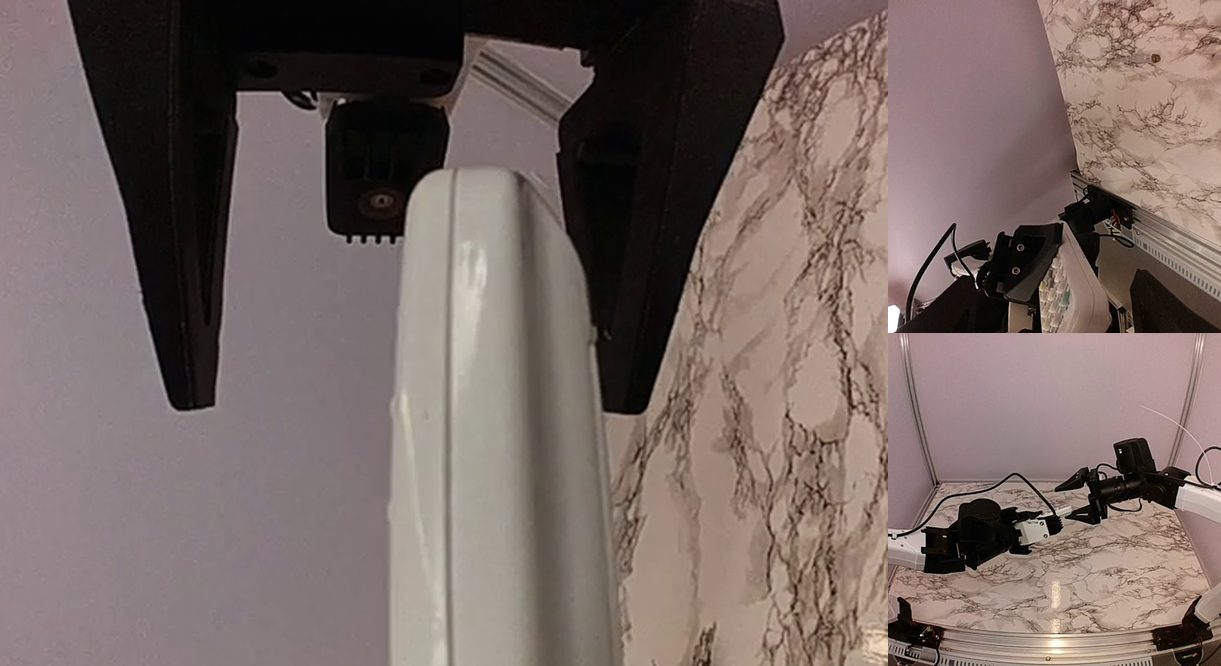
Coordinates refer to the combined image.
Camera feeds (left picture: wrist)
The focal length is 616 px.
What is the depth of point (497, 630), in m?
0.05
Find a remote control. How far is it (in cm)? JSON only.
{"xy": [501, 548], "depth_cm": 5.2}
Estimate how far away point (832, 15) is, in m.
0.50
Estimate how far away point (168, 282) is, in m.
0.08
